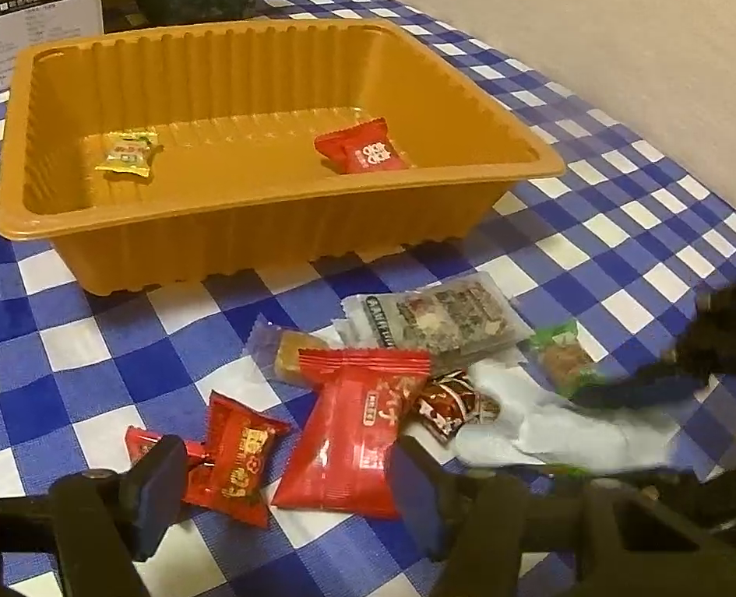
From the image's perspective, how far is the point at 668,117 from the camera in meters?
0.483

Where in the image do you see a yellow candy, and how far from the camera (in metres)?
[129, 153], 0.319 metres

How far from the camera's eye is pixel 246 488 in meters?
0.196

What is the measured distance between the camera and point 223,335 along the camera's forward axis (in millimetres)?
255

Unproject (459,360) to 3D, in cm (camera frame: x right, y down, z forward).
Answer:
(4.0, 2.7, 25.1)

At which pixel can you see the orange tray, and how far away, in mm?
[276,219], 252 mm

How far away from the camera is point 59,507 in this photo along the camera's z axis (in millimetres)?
79

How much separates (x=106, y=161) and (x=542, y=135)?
1.129 ft

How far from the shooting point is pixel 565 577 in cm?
19.5

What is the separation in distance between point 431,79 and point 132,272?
0.234 m

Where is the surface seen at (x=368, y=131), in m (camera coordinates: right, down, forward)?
(0.002, -0.103, 0.349)

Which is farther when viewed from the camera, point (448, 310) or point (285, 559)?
point (448, 310)

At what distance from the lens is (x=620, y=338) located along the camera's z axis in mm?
303

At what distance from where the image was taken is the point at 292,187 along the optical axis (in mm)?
232

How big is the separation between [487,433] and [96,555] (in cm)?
18.2

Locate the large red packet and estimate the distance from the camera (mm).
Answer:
(353,437), 200 mm

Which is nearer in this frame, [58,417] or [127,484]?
[127,484]

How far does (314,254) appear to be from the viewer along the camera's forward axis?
295 mm

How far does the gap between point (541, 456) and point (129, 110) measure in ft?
1.073

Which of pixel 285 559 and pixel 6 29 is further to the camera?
pixel 6 29

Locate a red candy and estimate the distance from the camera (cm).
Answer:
(363, 147), 33.8 cm
